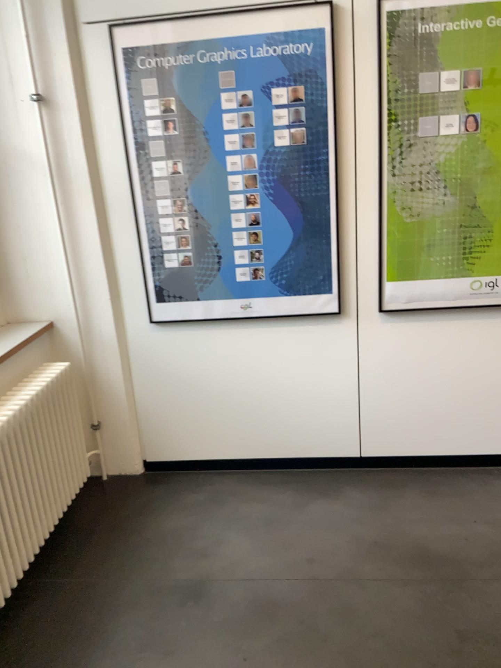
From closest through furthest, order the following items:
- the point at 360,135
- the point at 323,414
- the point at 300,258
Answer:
the point at 360,135, the point at 300,258, the point at 323,414

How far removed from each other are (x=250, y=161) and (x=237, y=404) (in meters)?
1.17

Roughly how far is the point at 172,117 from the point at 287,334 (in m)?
1.10

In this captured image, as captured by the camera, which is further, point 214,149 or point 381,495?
point 381,495

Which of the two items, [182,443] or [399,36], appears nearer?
[399,36]

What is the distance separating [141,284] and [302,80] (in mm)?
1151

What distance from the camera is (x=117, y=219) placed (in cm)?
257

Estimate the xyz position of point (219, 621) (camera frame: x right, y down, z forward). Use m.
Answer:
(-0.11, 1.05, 2.00)

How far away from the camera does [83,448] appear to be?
2.73 meters

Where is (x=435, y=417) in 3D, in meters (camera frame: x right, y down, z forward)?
(0.91, 0.45, 2.75)

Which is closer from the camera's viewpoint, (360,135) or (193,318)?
(360,135)

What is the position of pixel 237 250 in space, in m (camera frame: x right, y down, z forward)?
(-0.05, -0.35, 2.55)

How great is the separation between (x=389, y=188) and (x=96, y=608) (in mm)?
2052

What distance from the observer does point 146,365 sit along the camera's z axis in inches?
110

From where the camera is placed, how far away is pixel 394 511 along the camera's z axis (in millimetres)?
2520

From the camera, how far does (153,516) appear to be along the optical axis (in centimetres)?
261

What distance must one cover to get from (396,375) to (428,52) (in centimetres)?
141

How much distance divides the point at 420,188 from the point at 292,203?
55cm

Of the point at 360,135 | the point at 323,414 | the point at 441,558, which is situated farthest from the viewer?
the point at 323,414

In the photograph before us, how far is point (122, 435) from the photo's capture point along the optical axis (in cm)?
290

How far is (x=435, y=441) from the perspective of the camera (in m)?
2.79

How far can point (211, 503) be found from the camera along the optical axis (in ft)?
8.80

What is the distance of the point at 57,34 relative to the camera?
2328 mm
